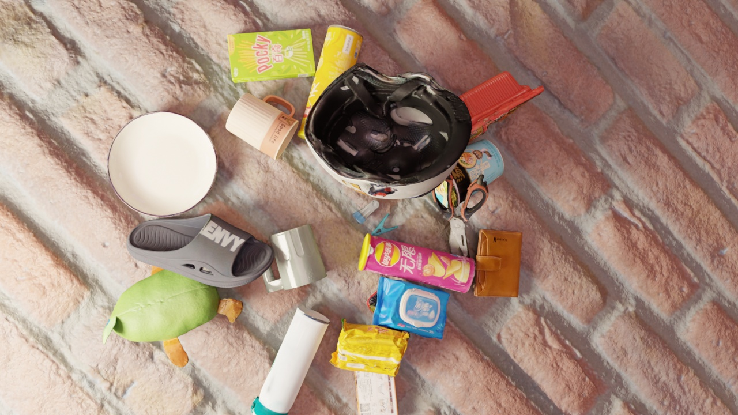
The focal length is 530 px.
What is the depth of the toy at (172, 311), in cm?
94.4
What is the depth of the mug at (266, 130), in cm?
97.3
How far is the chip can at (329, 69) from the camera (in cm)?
98.4
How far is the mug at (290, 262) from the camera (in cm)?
97.9
